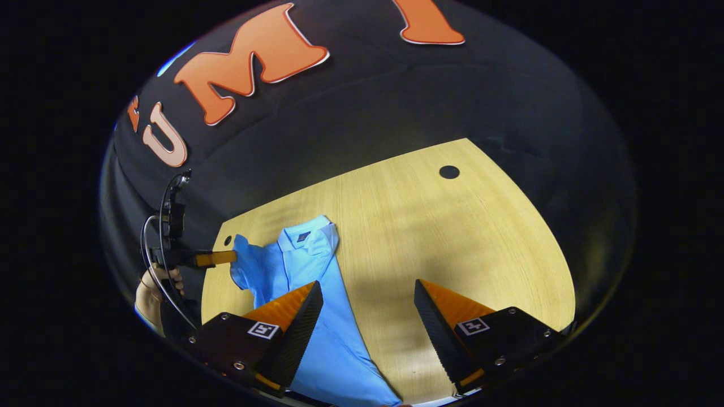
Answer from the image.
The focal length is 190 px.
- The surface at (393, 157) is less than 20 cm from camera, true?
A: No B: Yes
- A
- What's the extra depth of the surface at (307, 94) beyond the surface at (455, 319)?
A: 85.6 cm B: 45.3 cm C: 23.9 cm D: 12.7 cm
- C
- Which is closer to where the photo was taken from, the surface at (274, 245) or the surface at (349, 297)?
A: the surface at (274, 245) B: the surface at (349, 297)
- B
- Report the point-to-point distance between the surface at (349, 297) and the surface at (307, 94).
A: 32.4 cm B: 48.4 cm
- B
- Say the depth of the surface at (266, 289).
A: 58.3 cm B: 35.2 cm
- B
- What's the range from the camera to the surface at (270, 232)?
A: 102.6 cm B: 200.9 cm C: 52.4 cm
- C
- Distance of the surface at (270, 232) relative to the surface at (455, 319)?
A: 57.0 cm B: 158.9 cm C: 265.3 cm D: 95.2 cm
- A
